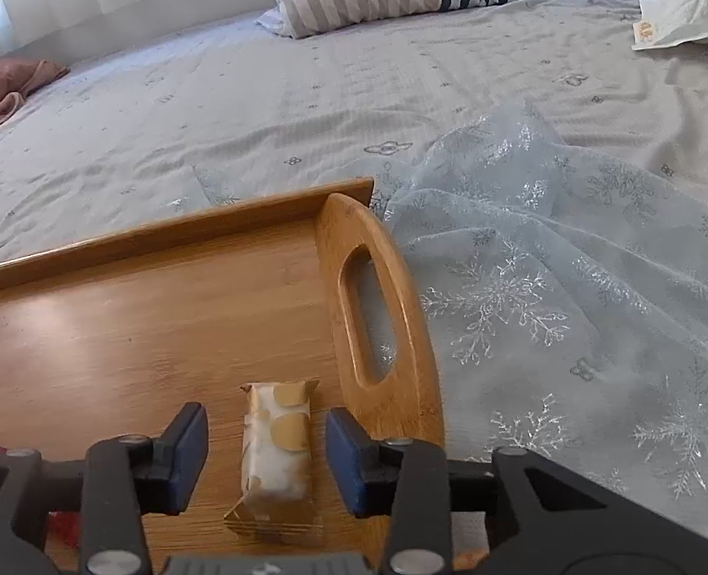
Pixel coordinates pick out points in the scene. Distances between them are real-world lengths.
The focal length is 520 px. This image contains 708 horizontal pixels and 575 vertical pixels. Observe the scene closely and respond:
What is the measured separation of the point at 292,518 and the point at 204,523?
1.39 inches

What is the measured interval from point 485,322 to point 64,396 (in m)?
0.210

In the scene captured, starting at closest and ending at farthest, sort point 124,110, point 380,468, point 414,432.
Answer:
1. point 380,468
2. point 414,432
3. point 124,110

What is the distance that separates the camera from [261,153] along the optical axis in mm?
440

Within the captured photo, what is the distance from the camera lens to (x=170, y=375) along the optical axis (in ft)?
0.769

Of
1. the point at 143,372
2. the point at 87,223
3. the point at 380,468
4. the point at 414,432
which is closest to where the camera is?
the point at 380,468

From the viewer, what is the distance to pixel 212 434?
8.02 inches

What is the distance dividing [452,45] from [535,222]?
0.540 m

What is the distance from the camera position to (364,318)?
0.797 ft

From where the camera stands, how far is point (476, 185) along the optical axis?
311mm

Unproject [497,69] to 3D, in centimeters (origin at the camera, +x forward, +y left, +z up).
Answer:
(57.7, -18.2, 26.1)

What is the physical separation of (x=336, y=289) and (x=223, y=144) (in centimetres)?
27.0

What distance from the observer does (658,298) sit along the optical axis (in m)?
0.220

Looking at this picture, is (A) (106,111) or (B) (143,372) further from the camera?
(A) (106,111)

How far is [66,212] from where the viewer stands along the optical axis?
42.3cm

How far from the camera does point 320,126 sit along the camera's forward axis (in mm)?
460

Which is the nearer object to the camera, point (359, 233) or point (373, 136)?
point (359, 233)

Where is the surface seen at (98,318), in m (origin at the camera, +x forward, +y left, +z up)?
(0.277, 0.148, -0.018)

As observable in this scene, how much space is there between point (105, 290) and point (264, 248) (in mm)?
104

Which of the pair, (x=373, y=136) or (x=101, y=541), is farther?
(x=373, y=136)

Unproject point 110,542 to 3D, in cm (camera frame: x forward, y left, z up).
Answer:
(5.7, 3.1, -3.4)

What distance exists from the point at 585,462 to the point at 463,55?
607 millimetres

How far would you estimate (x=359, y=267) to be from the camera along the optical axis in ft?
0.863
